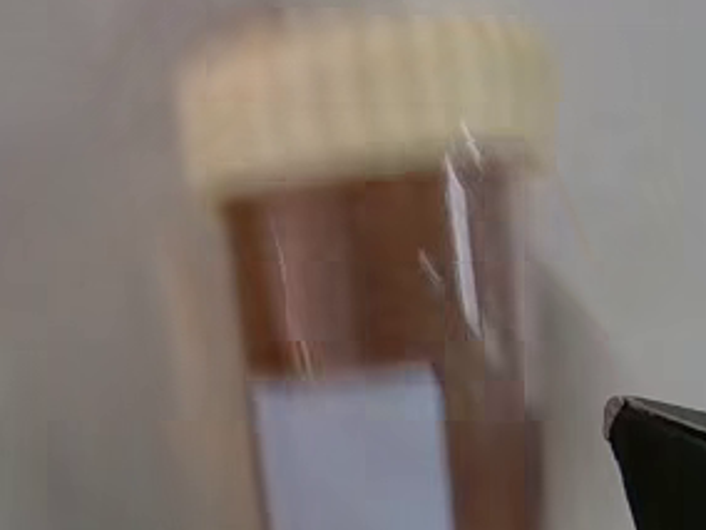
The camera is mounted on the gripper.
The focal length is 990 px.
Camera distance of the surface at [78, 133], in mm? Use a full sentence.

Along the camera's viewing axis, the surface at [78, 133] is 104 mm out.

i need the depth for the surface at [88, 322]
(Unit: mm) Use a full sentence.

The distance between the camera and the surface at [88, 322] comes out to 104 mm.

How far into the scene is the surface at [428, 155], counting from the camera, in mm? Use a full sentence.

Looking through the camera, the surface at [428, 155] is about 90 mm away.

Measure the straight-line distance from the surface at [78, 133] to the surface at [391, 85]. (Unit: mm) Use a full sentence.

Measured point to point, the surface at [78, 133] and the surface at [391, 85] are 36 mm apart.

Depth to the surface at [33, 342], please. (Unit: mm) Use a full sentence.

From the look of it, the surface at [33, 342] is 103 mm from the camera.

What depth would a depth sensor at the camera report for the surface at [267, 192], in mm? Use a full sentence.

The distance between the camera and the surface at [267, 192] comes out to 90 mm.

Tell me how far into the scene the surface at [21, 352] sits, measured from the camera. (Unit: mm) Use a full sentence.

The camera is separated from the surface at [21, 352] by 102 mm.

